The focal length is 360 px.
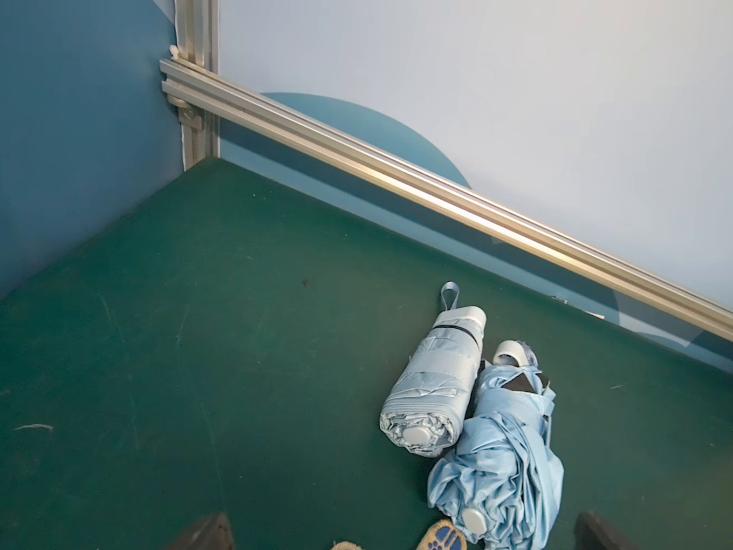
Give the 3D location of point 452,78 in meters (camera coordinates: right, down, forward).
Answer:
(0.100, -0.205, 0.428)

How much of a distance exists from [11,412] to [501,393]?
32.5cm

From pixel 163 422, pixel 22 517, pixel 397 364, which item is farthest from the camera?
pixel 397 364

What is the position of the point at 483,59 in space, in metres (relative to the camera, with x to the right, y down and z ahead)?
(0.130, -0.217, 0.411)

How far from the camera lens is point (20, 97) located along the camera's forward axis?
31.4cm

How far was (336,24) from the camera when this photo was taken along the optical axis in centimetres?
42.5

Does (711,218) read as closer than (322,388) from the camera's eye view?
No

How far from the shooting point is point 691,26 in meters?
0.349

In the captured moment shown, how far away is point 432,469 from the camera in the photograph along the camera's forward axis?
24.6 cm

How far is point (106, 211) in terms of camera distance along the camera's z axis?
1.355 feet

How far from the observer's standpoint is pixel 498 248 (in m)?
0.487

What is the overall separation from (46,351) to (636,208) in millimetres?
611

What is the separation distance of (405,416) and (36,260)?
1.135ft

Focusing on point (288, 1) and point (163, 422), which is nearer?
point (163, 422)

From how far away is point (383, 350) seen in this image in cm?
33.9

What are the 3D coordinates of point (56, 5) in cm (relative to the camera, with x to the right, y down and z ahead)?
(-22.9, -18.7, 32.0)

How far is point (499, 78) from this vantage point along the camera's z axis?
16.42 inches

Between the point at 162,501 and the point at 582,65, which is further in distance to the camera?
the point at 582,65

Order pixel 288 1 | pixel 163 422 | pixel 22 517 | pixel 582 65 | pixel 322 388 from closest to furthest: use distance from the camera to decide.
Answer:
pixel 22 517 → pixel 163 422 → pixel 322 388 → pixel 582 65 → pixel 288 1

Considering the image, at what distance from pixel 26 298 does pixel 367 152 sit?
0.327 meters

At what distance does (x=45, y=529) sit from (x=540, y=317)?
1.552 ft

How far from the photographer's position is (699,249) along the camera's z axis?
45.4 cm

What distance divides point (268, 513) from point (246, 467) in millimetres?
32
